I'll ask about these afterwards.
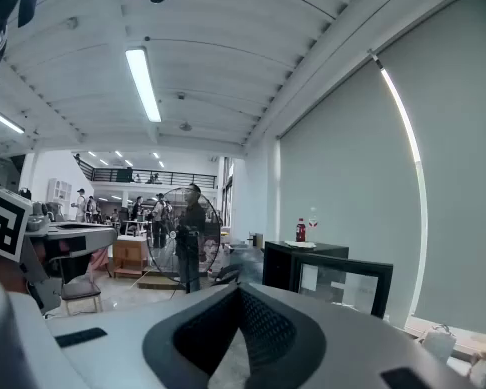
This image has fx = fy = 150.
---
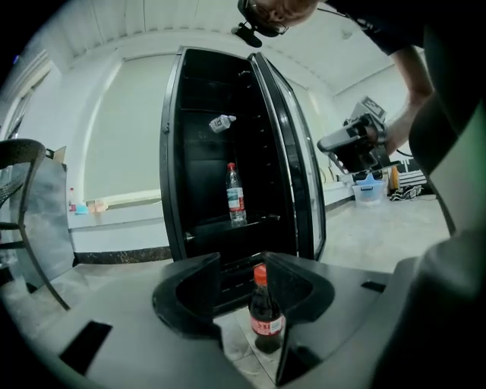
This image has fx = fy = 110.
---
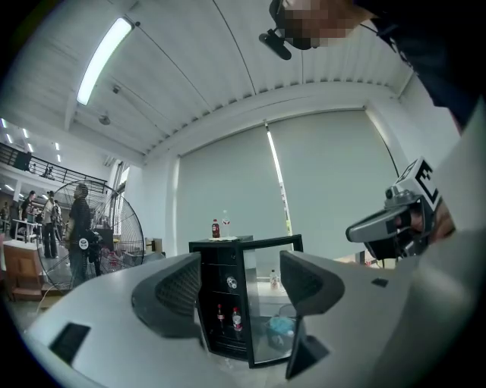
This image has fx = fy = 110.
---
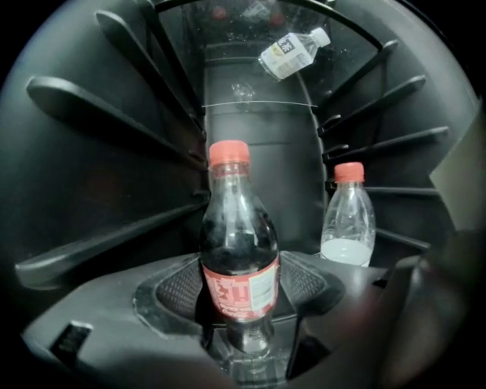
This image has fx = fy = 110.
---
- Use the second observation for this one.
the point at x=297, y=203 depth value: 0.33 m.
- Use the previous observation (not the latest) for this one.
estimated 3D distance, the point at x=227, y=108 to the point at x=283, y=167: 1.34 m.
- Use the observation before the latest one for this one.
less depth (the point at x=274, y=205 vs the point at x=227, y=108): The point at x=274, y=205.
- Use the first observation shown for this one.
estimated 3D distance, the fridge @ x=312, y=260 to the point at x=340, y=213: 0.94 m.
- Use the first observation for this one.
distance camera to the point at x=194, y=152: 3.41 m.
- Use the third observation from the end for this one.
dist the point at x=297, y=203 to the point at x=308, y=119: 2.31 m.
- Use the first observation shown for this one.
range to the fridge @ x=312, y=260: 0.53 m.
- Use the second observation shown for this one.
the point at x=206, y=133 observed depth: 0.58 m.
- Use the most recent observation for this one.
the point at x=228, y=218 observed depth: 0.09 m.
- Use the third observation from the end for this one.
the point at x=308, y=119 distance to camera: 1.75 m.
